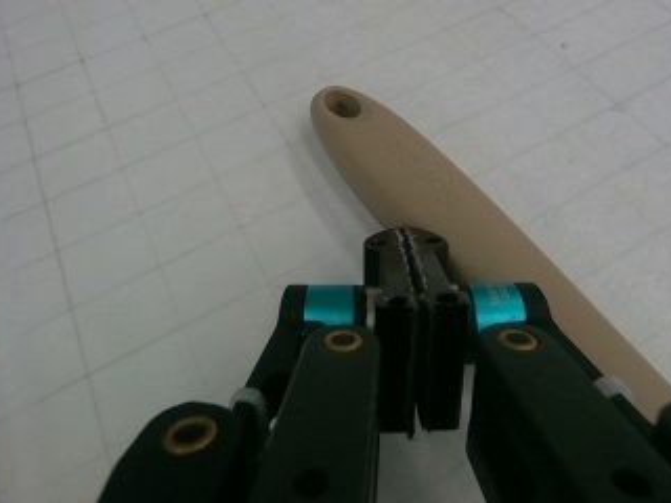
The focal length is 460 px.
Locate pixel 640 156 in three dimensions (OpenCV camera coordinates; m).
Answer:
(0.087, -0.027, 0.125)

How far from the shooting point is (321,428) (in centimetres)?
5.1

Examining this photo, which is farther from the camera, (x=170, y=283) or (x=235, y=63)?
(x=235, y=63)

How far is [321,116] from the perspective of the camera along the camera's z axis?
0.408ft

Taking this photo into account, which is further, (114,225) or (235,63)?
(235,63)

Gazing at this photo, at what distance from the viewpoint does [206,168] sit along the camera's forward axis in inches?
5.41

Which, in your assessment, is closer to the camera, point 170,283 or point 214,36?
point 170,283

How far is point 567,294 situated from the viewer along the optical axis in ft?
0.292

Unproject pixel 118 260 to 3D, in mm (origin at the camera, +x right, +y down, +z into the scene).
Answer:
(-58, 3, 124)

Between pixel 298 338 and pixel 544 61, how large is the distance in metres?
0.128

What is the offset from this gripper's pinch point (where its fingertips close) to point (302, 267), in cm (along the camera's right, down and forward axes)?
(-2.2, -0.4, 0.6)

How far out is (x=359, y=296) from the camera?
0.080 meters

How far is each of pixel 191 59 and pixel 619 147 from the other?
0.142m

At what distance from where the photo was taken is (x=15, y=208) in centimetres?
13.7

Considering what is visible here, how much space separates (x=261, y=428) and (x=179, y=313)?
0.058 meters

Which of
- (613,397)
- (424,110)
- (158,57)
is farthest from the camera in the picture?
(158,57)

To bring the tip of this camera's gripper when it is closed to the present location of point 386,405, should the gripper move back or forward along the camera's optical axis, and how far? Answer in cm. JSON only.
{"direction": "back", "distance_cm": 3.5}

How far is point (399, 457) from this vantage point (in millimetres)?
94

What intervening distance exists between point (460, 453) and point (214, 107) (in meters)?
0.124

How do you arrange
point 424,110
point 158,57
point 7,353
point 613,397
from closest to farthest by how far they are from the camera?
point 613,397 → point 7,353 → point 424,110 → point 158,57

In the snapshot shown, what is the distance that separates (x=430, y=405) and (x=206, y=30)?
0.157m

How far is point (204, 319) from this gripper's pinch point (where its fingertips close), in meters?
0.047

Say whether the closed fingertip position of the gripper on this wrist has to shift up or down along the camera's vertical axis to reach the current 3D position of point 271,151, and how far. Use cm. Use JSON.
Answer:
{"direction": "up", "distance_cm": 3.8}

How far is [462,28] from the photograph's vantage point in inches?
6.23

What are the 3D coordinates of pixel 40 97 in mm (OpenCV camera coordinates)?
(-101, -53, 160)

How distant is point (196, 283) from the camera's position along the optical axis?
0.119 metres

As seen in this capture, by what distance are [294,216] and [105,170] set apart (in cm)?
6.2
